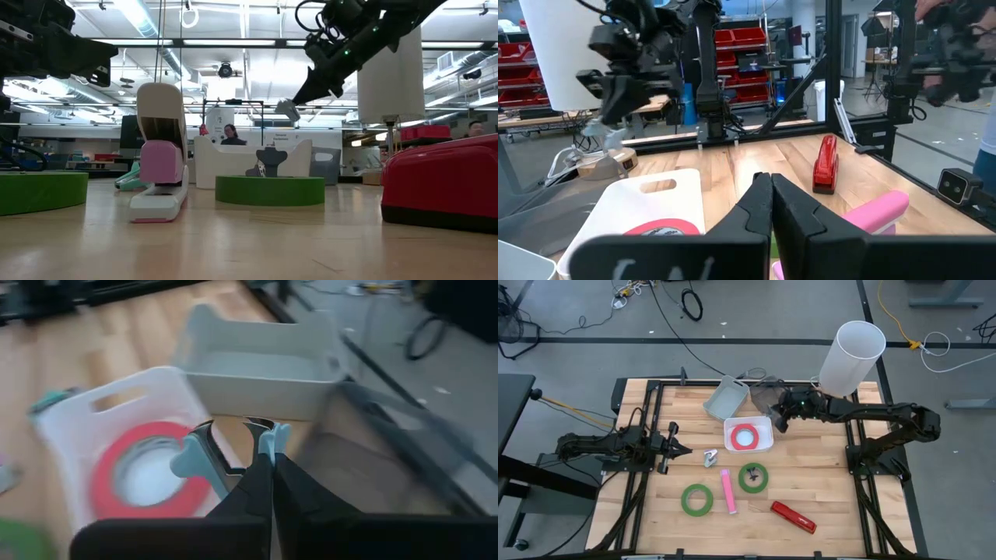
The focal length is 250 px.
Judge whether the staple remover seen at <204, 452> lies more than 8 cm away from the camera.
yes

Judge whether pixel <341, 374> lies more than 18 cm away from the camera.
yes

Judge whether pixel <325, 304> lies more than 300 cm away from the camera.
no

